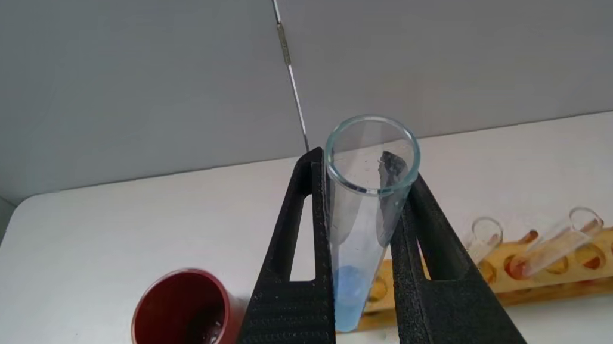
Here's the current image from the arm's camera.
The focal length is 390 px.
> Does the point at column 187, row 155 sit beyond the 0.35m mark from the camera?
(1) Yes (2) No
1
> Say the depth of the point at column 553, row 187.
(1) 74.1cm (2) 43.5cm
2
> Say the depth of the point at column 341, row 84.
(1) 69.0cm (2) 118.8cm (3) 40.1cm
3
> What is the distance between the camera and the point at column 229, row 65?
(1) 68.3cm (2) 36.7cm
2
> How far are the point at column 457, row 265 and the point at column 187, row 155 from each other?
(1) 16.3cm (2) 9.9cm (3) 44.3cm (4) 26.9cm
3
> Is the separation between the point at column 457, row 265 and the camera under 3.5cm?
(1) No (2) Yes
1
